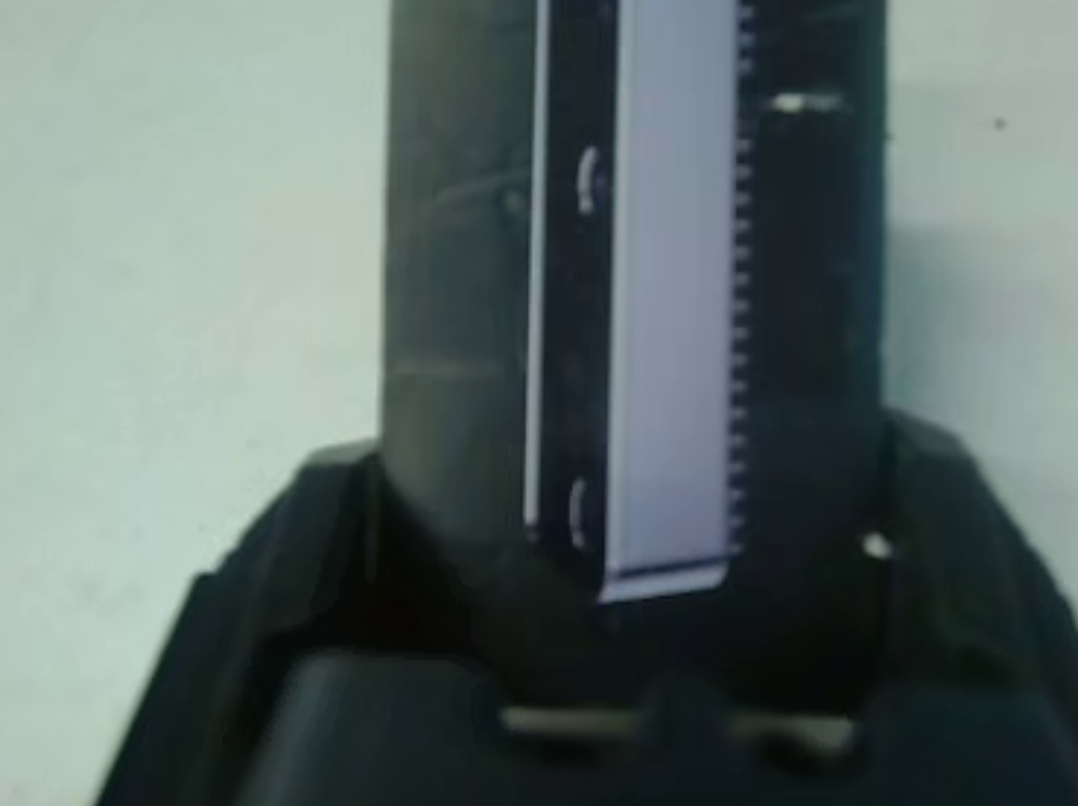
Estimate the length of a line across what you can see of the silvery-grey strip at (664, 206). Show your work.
True size ≈ 1.3 cm
Edge pixels: (614, 206), (734, 208)
Apparent size = √((734 − 614)² + (208 − 206)²) = 120 px
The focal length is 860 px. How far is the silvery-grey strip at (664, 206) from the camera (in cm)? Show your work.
Distance from the camera = focal length × true size ÷ apparent size = 860 × 1.3 ÷ 120 = 9.3 cm
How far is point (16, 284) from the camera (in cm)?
16.7
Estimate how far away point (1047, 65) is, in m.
0.157
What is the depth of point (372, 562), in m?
0.100
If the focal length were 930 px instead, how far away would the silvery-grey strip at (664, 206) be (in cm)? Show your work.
Distance from the camera = focal length × true size ÷ apparent size = 930 × 1.3 ÷ 120 = 10.1 cm
